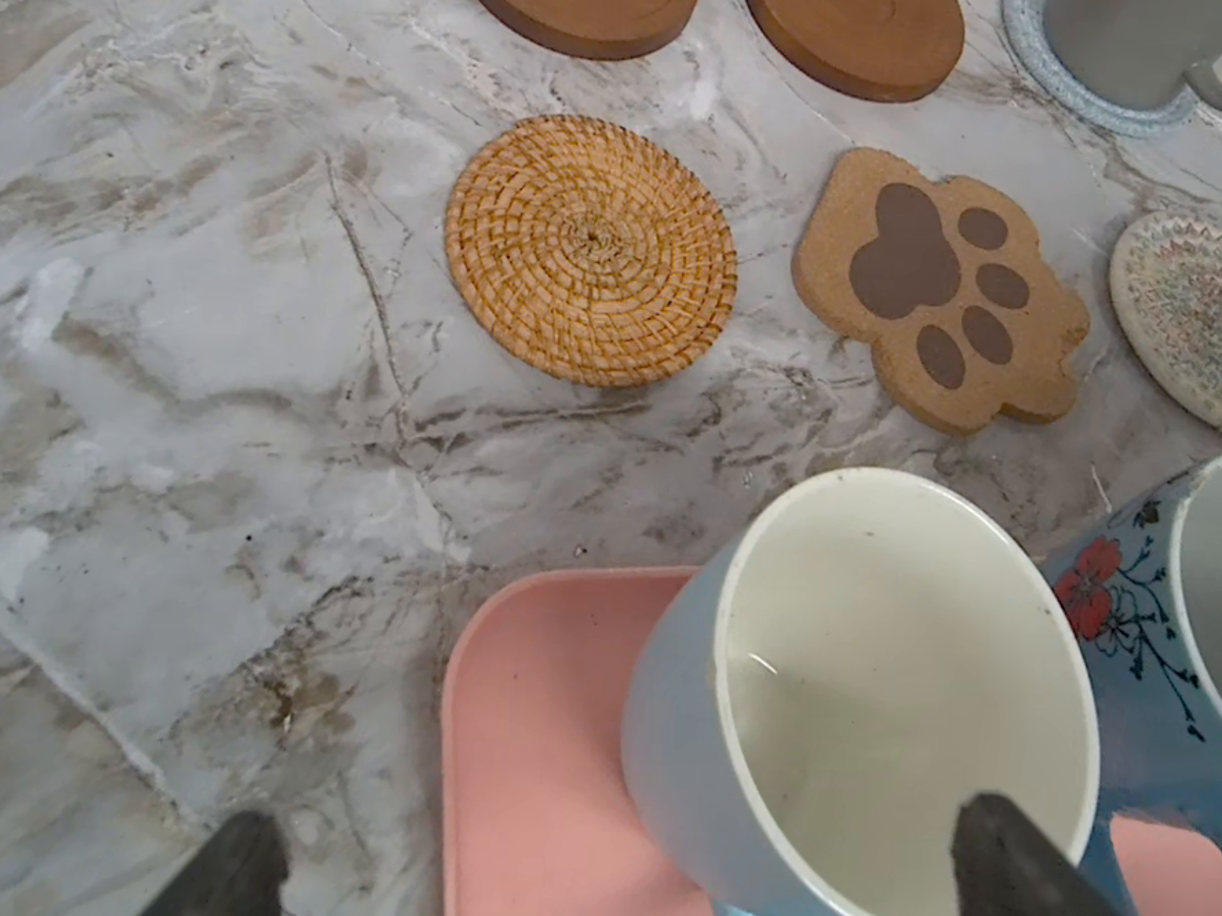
Operator: teleop here, will the cork paw coaster at pixel (920, 261) fit between the pads at 80 mm open?
A) No
B) Yes
Robot: A
Operator: How broad is the tan rattan coaster at pixel (590, 237)?
A) 52 mm
B) 105 mm
Robot: B
Operator: Estimate the distance that separates the cork paw coaster at pixel (920, 261) and the grey-blue coaster at pixel (1021, 7).
A) 96 mm
B) 180 mm
C) 51 mm
D) 339 mm
Robot: B
Operator: How far is the tan rattan coaster at pixel (590, 237) from me, looking through this camera?
A) 722 mm
B) 332 mm
Robot: B
Operator: Which one is closer to the lens, the grey-blue coaster at pixel (1021, 7) or the cork paw coaster at pixel (920, 261), in this image?
A) the grey-blue coaster
B) the cork paw coaster
Robot: B
